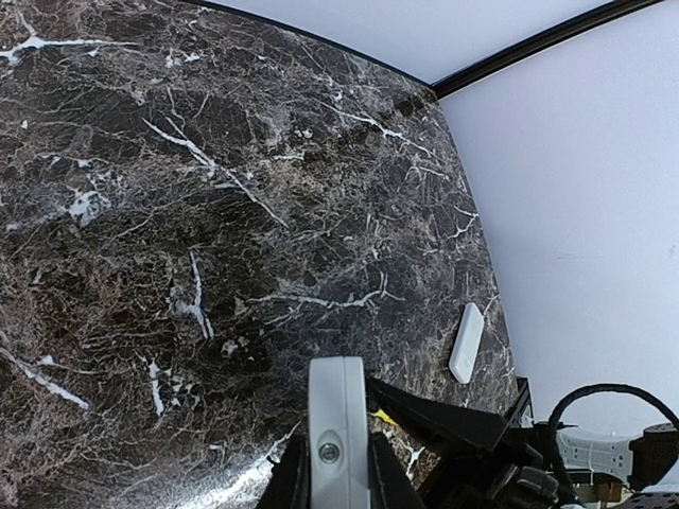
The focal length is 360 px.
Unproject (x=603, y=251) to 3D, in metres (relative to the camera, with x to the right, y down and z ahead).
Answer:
(0.564, -0.008, 0.607)

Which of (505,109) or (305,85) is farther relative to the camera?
(505,109)

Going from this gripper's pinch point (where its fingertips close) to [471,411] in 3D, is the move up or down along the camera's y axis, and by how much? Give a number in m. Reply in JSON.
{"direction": "down", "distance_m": 0.021}

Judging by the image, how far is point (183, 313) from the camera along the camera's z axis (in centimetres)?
26.2

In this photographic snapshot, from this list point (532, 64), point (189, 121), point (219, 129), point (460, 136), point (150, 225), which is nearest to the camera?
point (150, 225)

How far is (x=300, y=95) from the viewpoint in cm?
41.5

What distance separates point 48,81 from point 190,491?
0.343 m

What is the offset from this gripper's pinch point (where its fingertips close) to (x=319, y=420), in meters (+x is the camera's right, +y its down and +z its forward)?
(-0.005, -0.013, -0.008)

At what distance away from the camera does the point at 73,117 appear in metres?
0.224

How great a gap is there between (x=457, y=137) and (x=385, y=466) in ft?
2.802

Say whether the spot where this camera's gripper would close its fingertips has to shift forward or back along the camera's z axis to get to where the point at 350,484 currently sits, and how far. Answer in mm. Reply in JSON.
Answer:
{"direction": "back", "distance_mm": 17}

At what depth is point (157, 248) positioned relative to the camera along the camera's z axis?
25.9 cm

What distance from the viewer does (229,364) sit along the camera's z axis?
27.9cm

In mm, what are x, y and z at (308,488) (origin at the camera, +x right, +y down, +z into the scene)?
(-5, 55, 75)

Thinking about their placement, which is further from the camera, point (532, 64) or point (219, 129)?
point (532, 64)

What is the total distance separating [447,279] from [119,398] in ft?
1.589

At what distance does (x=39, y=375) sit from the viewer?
0.175 meters

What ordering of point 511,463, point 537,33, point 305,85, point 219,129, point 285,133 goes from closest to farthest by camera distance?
point 511,463
point 219,129
point 285,133
point 305,85
point 537,33

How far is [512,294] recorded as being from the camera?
0.763 metres

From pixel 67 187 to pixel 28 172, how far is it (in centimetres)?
3.4

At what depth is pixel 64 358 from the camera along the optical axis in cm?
19.1

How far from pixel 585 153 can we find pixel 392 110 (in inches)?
16.84

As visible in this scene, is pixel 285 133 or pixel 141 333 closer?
pixel 141 333

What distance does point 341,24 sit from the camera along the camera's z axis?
0.497 metres

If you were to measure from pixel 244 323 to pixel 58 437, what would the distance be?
176 mm

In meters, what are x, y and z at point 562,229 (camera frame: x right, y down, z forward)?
(0.495, -0.056, 0.666)

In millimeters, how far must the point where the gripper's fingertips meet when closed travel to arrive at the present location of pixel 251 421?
214
